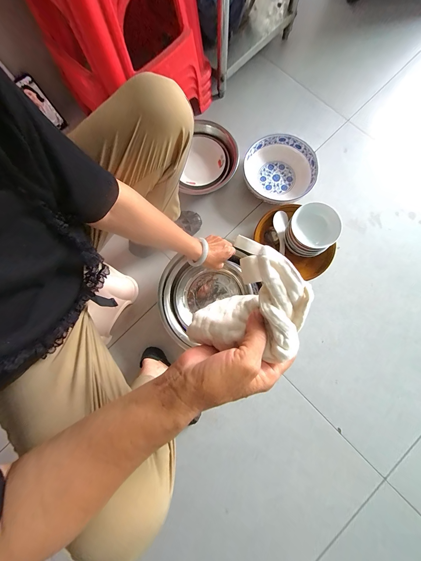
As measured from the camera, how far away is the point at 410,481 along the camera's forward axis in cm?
63.4

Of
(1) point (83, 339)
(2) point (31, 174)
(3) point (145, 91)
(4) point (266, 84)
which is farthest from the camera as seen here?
(4) point (266, 84)

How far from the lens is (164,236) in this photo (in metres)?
0.470

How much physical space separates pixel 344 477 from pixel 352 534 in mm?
129

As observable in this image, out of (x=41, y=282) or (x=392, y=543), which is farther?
(x=392, y=543)

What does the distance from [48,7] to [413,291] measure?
1.246 meters

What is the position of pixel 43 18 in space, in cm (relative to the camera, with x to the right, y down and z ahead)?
(-44.1, -69.4, 61.5)

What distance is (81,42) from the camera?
53.7 centimetres

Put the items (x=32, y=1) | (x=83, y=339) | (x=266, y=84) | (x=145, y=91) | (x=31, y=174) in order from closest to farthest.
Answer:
(x=31, y=174) → (x=145, y=91) → (x=83, y=339) → (x=32, y=1) → (x=266, y=84)

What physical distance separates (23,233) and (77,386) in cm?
22.8

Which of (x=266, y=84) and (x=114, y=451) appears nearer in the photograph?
(x=114, y=451)

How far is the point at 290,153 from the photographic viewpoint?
79.5 cm

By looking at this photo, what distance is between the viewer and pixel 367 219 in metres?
0.784

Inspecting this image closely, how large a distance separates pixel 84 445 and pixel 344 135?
1.085 meters

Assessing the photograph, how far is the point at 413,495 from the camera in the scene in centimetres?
62.7

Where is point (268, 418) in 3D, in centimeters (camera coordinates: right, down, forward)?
(16.5, 39.3, 66.3)

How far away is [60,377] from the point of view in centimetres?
35.2

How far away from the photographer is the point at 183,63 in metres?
0.692

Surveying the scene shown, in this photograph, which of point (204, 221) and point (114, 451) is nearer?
point (114, 451)

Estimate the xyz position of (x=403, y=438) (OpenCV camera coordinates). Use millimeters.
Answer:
(543, 443, 653)

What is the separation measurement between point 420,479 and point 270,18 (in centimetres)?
158.8

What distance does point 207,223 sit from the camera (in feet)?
2.610

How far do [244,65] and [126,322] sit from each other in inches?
42.31
